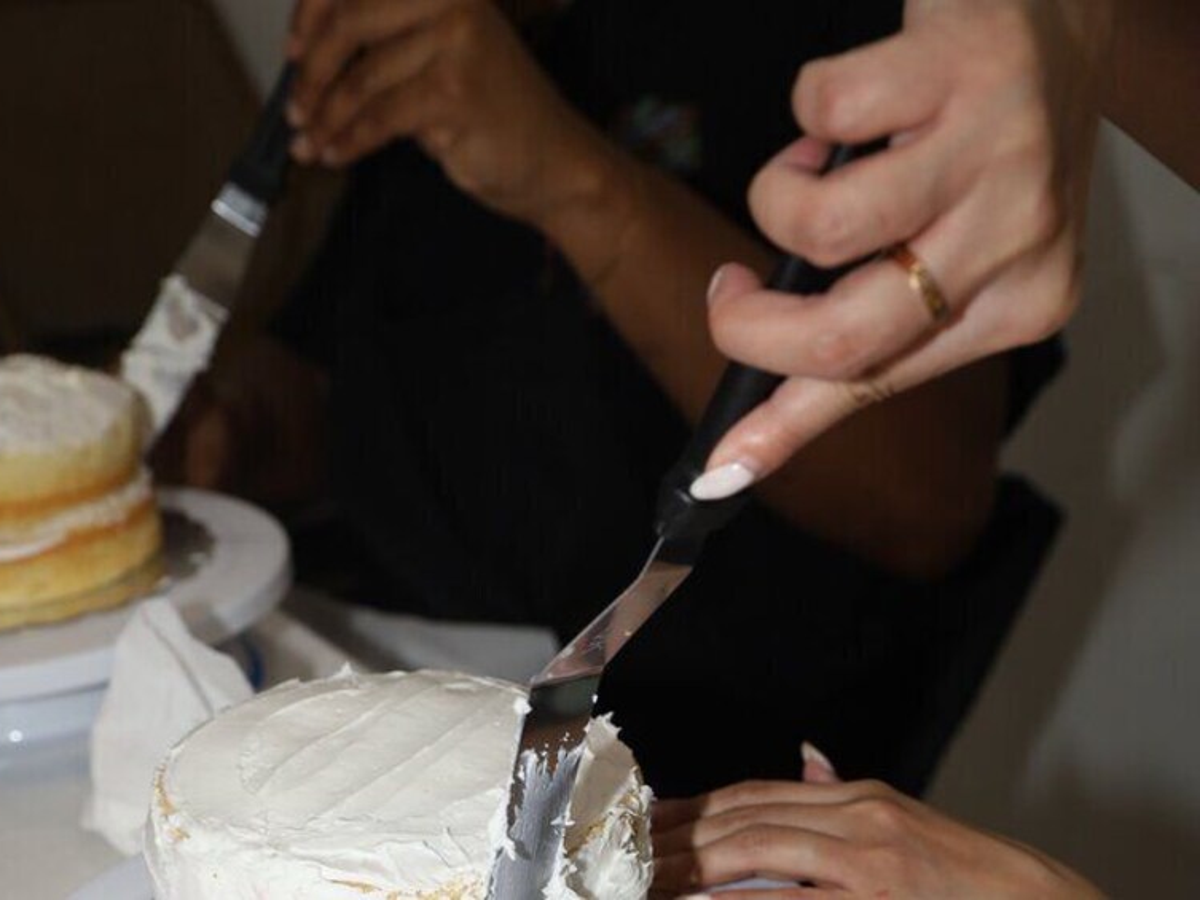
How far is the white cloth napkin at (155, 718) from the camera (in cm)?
110.8
